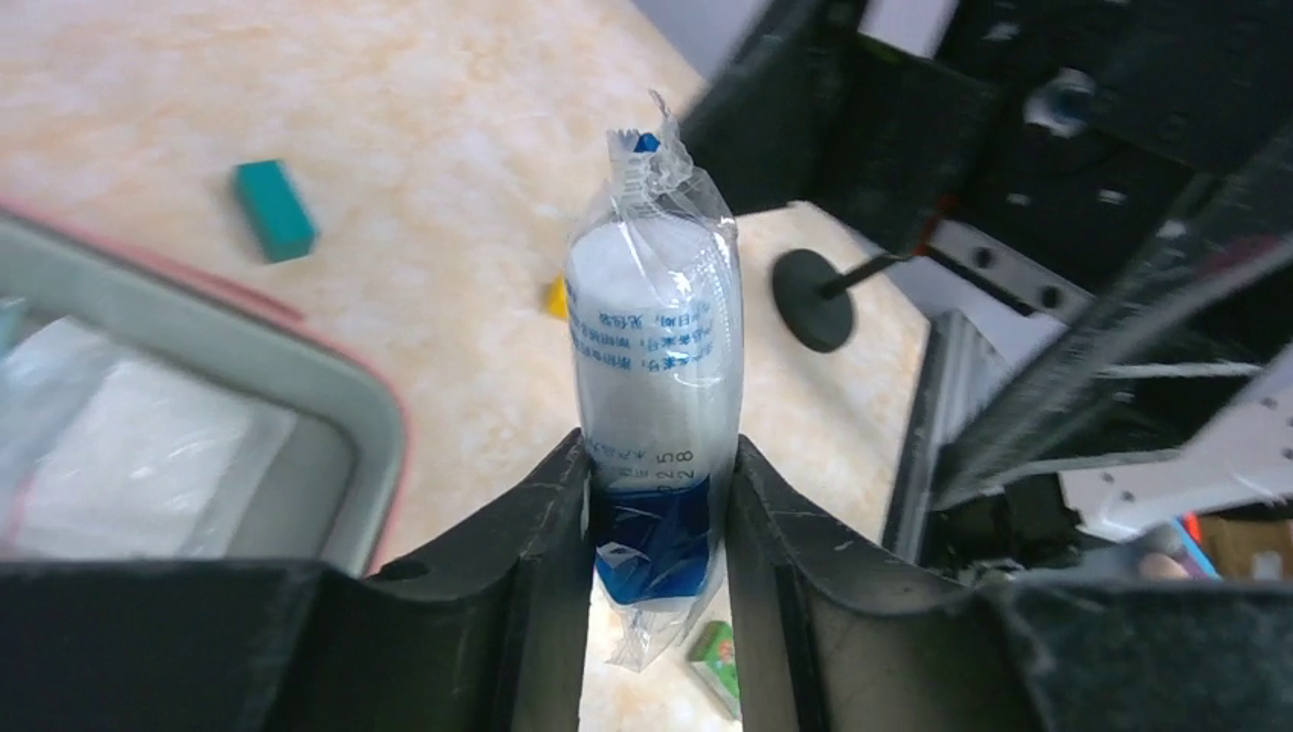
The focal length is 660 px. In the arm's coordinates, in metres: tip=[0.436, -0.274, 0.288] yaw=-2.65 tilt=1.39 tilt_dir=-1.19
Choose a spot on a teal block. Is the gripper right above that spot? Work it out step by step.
Teal block: pixel (263, 186)
Spot straight below the gripper: (657, 451)
Gap right in the picture ≈ -0.118 m
Gap up in the picture ≈ 0.204 m
Picture right, in the arm's axes = (cos(yaw), sin(yaw)) = (cos(-2.65), sin(-2.65)) = (-0.882, -0.472)
Picture up, in the arm's axes = (-sin(yaw), cos(yaw)) = (0.472, -0.882)
Move = gap right × picture right + gap up × picture up = -0.118 × (-0.882, -0.472) + 0.204 × (0.472, -0.882) = (0.200, -0.124) m
Target = tip + move = (0.436, -0.274) + (0.200, -0.124) = (0.636, -0.398) m
Length of the move = √(0.200² + (-0.124)²) = 0.235 m
Lined up (within 0.02 m)? 0.235 ≥ 0.02, so no
